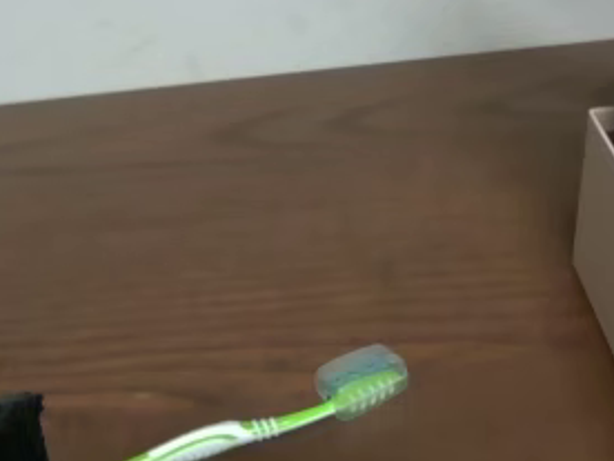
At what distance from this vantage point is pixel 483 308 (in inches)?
14.26

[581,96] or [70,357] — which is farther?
[581,96]

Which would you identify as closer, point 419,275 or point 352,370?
point 352,370

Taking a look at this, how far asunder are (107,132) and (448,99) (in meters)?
0.262

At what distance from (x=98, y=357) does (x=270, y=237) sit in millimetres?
116

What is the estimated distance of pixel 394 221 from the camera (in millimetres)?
429

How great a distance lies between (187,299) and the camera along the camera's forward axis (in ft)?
1.288

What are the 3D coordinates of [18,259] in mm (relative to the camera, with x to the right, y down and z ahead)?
(-165, 16, 437)

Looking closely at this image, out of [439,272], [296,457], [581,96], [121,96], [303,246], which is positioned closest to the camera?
[296,457]

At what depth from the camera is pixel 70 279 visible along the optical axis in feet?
1.372

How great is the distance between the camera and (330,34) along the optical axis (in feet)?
1.970

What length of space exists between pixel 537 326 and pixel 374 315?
3.15 inches

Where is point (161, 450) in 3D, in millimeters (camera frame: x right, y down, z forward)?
(-57, 88, 305)

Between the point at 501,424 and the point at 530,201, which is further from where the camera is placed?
the point at 530,201

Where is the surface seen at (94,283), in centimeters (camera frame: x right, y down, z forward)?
(-11.5, 2.8, 41.2)

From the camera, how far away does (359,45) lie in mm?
608

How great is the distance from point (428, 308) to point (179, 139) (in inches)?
10.05

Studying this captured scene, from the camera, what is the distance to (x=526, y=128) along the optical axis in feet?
1.661

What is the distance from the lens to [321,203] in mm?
452

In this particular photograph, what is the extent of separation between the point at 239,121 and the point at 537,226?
0.811 feet

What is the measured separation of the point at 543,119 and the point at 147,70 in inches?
12.84

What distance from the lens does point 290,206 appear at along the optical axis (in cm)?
45.3

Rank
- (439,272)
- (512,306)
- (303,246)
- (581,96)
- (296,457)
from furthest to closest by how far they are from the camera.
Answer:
(581,96), (303,246), (439,272), (512,306), (296,457)
